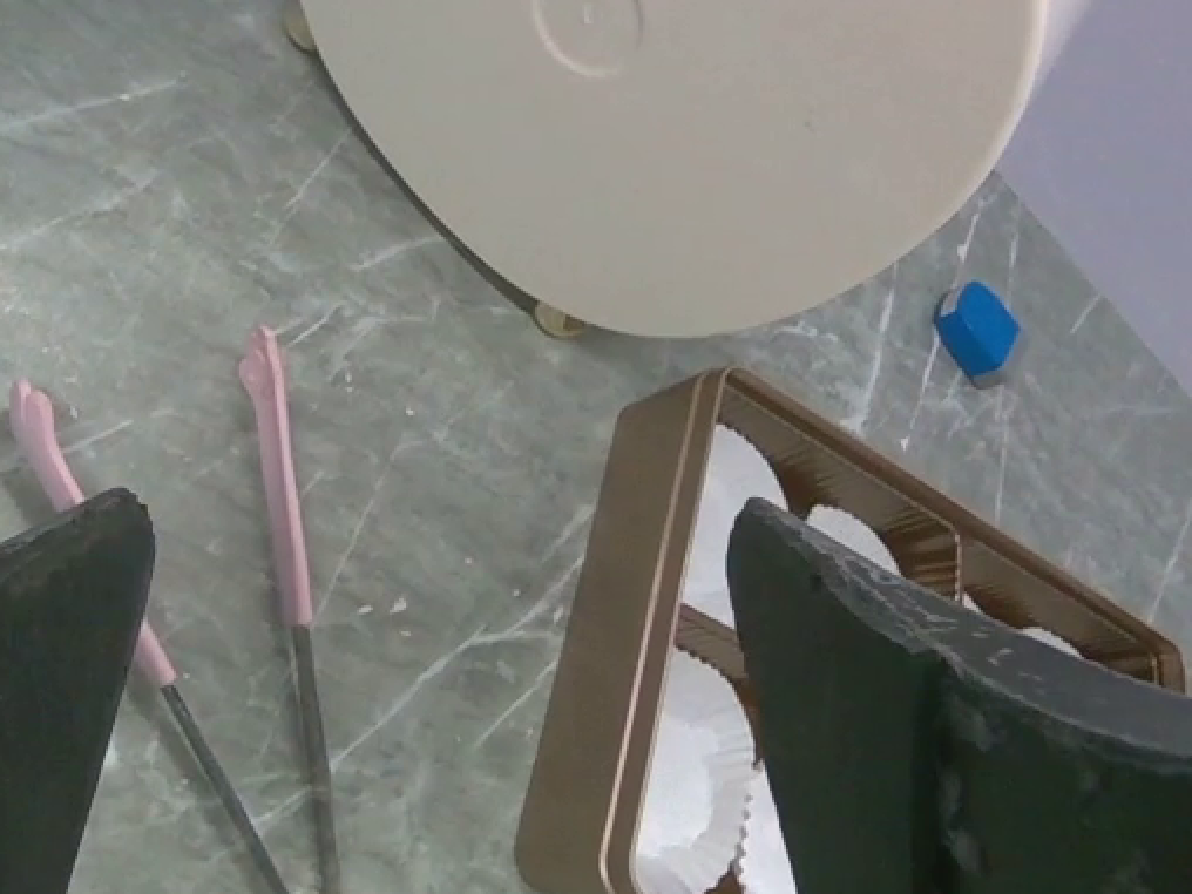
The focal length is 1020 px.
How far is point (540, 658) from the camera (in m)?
0.378
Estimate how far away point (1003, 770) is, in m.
0.072
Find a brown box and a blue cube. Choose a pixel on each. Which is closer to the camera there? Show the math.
Brown box: at (951, 550), depth ≈ 44.6 cm
Blue cube: at (972, 320), depth ≈ 56.1 cm
Comparison: 44.6 < 56.1
Answer: brown box
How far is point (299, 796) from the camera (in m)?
0.318
